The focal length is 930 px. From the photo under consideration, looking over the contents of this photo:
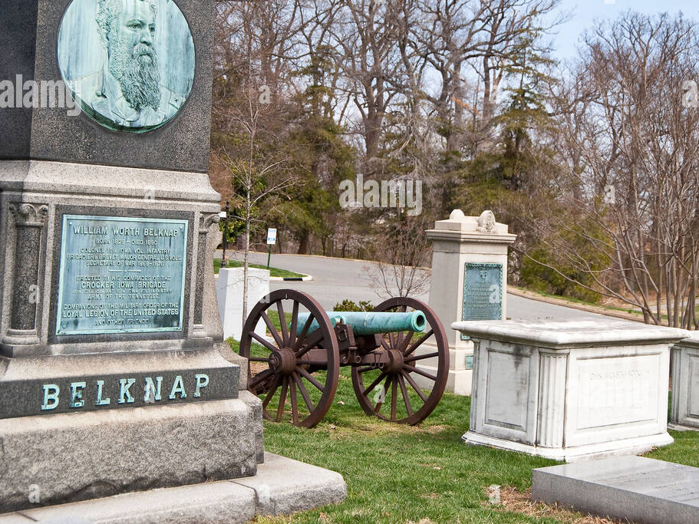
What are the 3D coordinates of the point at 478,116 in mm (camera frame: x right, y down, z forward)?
(5767, -6488, 41358)

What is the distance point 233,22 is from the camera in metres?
22.5

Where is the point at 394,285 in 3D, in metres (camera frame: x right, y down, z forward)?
(0.98, 0.49, 20.10)

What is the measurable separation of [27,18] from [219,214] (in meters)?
1.55

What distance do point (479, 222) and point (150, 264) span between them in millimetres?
7912

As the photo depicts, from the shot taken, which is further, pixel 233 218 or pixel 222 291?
pixel 233 218

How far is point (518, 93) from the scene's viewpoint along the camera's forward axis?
37617mm

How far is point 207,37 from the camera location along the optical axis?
582 centimetres

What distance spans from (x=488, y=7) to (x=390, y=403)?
113 feet

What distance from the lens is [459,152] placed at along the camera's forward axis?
40.1 meters

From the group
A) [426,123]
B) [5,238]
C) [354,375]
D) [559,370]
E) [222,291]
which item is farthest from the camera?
[426,123]

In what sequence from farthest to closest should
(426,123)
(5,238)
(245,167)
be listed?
(426,123), (245,167), (5,238)

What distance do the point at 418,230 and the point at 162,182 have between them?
17.2 meters

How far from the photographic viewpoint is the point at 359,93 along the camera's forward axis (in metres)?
42.3

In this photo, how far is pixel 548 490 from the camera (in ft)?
19.4

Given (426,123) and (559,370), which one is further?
(426,123)

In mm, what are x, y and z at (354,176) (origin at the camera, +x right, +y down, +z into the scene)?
(211, -3894, 42130)

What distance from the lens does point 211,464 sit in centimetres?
545

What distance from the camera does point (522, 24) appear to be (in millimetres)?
41187

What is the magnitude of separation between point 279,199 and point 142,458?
30836 mm

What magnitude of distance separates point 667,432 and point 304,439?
3557 millimetres

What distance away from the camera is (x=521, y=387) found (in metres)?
7.95

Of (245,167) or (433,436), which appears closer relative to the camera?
(433,436)
